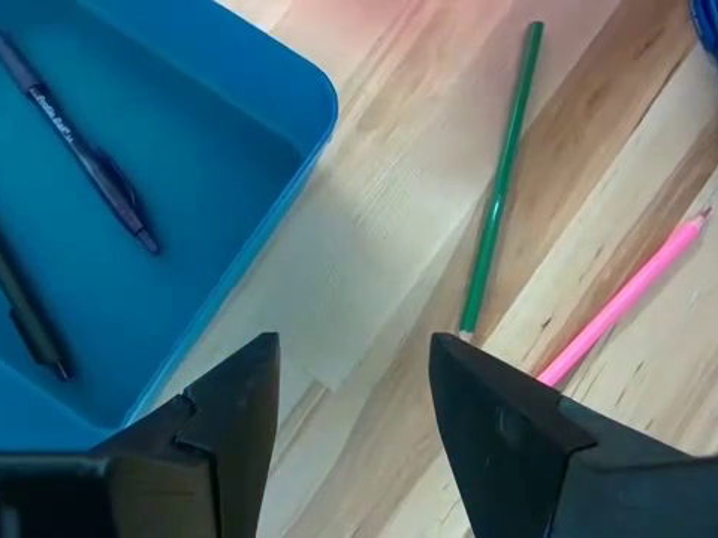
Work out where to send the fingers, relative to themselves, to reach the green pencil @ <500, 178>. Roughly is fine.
8 cm to the right, then 2 cm up, then 14 cm forward.
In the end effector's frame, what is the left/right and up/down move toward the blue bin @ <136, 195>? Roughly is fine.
10 cm to the left, then 1 cm up.
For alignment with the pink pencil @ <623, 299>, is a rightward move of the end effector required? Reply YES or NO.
YES.
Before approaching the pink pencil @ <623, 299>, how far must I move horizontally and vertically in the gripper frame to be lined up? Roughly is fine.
14 cm to the right, then 4 cm down.
